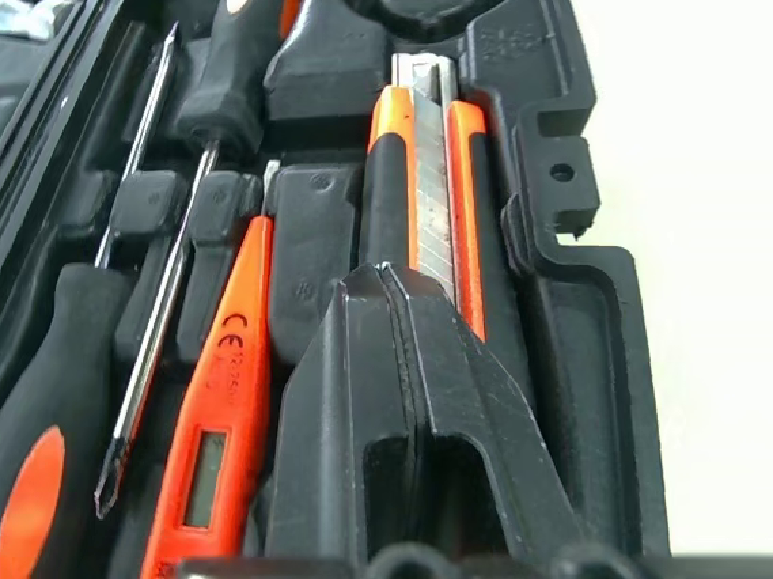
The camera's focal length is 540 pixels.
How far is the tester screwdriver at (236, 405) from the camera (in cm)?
10.9
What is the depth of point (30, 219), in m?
0.134
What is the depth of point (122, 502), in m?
0.108
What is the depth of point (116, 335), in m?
0.122
